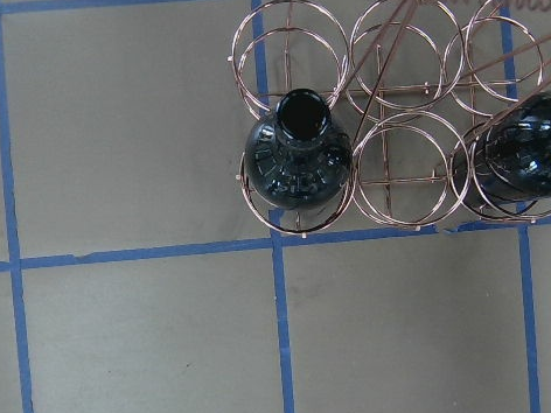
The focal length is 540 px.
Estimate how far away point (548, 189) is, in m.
0.358
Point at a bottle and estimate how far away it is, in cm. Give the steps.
Pixel: (306, 179)
Endpoints: (262, 117), (336, 192)
Size in the image = sqrt((336 - 262)^2 + (192 - 117)^2) = 105 px
Physical size ≈ 6.7 cm
Distance from the camera = focal length * physical size / size in the image = 540 * 6.7 / 105 = 34.5 cm
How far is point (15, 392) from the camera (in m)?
0.504
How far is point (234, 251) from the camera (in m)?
0.510
